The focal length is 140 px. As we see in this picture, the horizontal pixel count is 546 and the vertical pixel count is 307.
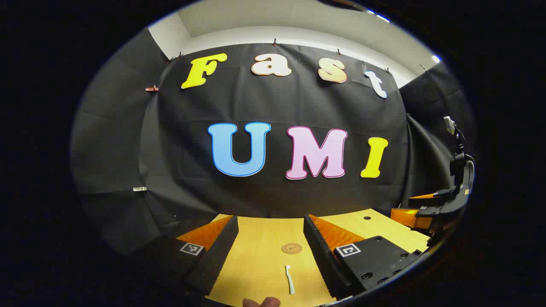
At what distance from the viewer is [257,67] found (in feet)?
2.233

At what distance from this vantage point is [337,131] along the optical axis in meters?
0.700

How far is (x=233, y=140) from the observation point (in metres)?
0.674

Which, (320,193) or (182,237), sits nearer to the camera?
(182,237)

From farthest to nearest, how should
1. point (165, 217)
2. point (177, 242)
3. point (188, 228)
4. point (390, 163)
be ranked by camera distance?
1. point (390, 163)
2. point (188, 228)
3. point (165, 217)
4. point (177, 242)

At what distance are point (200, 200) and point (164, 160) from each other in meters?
0.351

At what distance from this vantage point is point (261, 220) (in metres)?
0.751

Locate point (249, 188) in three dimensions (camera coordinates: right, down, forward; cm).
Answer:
(-13.0, 20.5, 73.5)

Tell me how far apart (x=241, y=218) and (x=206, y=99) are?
0.840m

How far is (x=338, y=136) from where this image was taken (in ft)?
2.302

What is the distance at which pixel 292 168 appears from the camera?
71.3 centimetres

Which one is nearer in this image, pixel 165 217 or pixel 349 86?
pixel 165 217

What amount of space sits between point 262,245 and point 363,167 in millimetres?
759

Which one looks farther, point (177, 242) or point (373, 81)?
point (373, 81)

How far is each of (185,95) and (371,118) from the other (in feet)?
3.966

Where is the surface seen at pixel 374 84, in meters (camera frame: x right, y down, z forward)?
(0.747, -0.603, 0.653)

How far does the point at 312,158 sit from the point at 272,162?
0.700 ft

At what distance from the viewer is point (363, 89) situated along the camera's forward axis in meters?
0.681

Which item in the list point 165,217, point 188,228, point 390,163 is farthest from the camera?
point 390,163

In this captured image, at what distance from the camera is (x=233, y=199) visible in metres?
0.756

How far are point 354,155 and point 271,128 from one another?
521 mm

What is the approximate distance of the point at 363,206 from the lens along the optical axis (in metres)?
0.767

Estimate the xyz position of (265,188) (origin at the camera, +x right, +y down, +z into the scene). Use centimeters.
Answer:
(-4.4, 20.3, 73.7)
